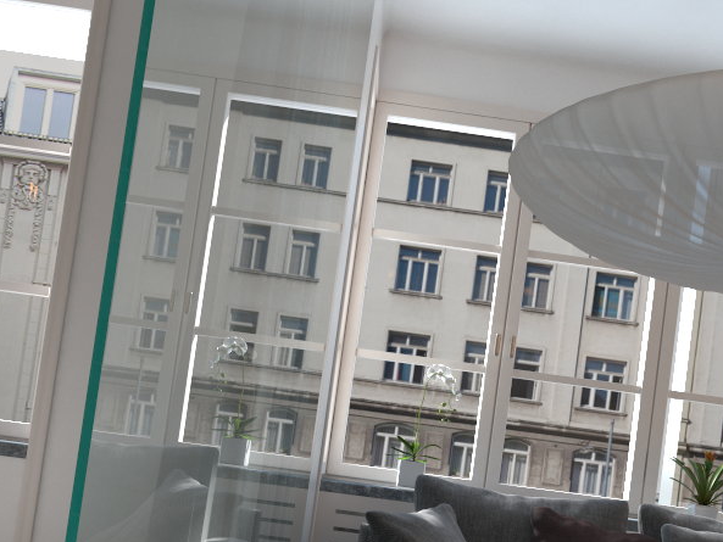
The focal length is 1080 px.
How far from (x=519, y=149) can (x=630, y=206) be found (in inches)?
11.1

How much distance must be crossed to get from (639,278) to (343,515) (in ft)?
183

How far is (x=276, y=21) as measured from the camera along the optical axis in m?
1.59

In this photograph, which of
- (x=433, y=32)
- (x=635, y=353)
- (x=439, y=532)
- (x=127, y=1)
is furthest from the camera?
(x=635, y=353)

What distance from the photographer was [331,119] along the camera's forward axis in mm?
2713

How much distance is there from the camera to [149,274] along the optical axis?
38.6 inches

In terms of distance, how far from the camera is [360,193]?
4.73m

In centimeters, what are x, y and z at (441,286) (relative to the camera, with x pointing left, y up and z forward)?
(-461, -92, 6192)

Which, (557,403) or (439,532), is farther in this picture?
(557,403)

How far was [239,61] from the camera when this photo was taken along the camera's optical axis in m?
1.32

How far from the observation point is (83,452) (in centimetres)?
84

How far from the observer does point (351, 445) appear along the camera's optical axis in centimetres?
6156

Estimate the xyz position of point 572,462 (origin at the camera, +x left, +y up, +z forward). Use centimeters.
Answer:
(-1139, -1028, 5703)

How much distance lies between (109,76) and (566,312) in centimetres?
5660

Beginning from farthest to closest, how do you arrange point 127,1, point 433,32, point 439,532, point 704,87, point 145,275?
point 433,32 > point 127,1 > point 439,532 > point 704,87 > point 145,275

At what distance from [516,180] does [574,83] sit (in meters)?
2.57

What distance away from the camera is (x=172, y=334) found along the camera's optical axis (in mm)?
1108

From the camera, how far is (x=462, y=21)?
4.69 metres

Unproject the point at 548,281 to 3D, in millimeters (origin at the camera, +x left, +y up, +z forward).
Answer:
(-10359, -606, 59826)

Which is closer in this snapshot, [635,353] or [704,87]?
[704,87]

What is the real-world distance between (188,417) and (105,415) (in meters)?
0.37

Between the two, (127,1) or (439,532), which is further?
(127,1)

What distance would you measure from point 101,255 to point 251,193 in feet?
7.78
